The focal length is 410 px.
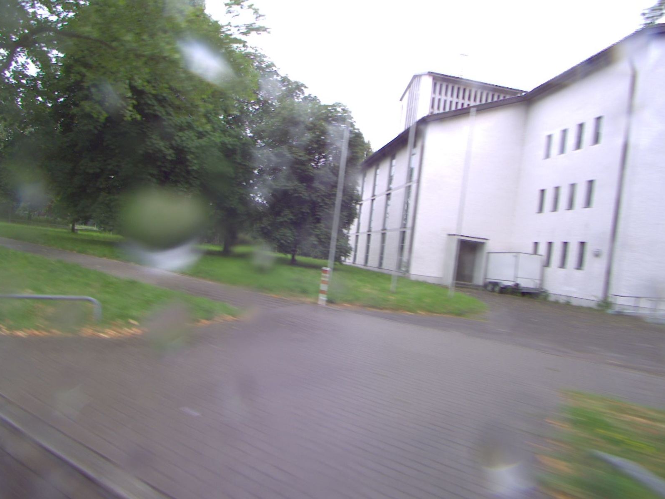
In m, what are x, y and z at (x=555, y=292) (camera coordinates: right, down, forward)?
(11.78, 2.19, 22.37)

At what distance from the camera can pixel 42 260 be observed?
11252 mm

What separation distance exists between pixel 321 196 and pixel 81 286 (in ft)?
50.8

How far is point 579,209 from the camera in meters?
21.5

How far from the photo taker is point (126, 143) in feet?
65.2

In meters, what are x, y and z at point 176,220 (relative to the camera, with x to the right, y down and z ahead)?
(-8.12, -1.47, 20.94)

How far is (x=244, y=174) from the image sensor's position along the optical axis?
2551cm

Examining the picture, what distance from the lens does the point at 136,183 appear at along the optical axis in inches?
775

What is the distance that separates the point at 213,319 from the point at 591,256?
1963 centimetres

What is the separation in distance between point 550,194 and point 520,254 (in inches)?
153

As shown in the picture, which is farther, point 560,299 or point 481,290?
point 481,290

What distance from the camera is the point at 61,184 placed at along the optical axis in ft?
67.2

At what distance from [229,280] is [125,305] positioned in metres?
5.07

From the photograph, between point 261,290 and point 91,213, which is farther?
point 91,213

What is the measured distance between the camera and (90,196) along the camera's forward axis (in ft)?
71.9

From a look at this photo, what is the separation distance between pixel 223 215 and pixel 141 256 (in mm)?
8090

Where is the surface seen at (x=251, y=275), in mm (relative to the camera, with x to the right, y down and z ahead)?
(-2701, 849, 13468)

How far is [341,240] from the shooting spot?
22.7 meters

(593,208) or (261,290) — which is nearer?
(261,290)

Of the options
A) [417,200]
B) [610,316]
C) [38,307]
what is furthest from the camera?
[417,200]

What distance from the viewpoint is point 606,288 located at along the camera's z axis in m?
19.2

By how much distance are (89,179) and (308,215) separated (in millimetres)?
11774

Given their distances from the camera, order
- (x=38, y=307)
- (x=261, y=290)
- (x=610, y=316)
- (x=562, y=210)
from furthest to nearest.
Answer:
(x=562, y=210), (x=610, y=316), (x=261, y=290), (x=38, y=307)
